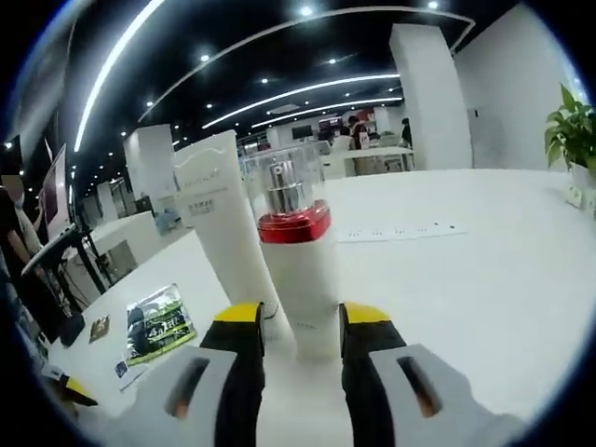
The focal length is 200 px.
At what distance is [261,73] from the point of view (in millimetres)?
3079

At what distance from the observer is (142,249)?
1.411 metres

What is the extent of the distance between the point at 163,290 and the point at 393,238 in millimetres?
410

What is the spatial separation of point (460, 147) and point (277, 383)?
274.8cm

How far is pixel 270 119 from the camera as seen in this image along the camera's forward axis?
4686mm

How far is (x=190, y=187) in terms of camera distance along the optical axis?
11.3cm

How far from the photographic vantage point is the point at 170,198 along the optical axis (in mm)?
3583

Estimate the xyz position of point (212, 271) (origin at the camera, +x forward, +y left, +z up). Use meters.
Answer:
(0.317, 0.159, -0.095)

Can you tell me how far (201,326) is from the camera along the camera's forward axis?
0.192 m

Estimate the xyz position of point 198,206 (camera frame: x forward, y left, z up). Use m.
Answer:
(0.119, 0.069, 0.008)

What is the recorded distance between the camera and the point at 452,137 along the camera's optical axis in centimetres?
173.6

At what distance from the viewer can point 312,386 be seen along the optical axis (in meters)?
0.113

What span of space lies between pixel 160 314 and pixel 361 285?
287 mm

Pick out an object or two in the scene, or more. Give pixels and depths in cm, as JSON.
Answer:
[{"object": "tube", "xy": [228, 233], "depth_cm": 12.8}, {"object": "bottle", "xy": [298, 256], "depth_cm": 10.1}]

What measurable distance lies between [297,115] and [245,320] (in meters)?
5.323

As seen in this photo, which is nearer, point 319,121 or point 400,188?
point 400,188

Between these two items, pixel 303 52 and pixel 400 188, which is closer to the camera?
pixel 400 188

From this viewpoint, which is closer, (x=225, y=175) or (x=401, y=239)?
(x=225, y=175)
